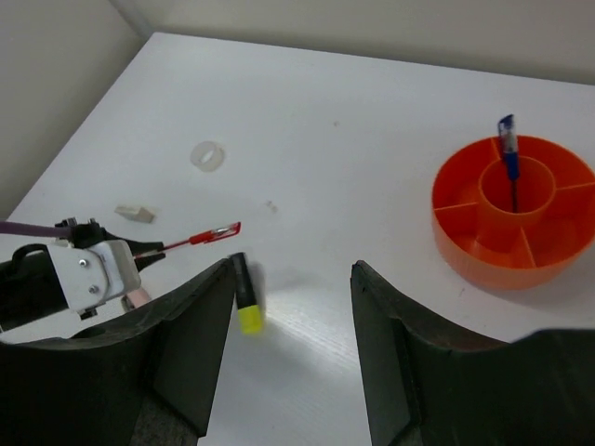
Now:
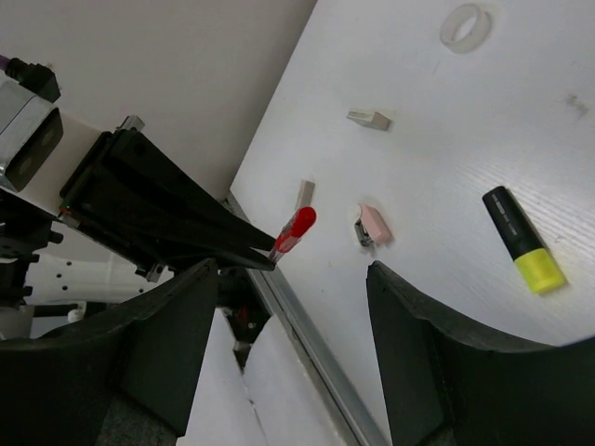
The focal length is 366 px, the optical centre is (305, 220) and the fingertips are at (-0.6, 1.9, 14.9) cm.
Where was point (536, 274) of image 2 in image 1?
[249, 322]
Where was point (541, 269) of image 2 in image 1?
[252, 319]
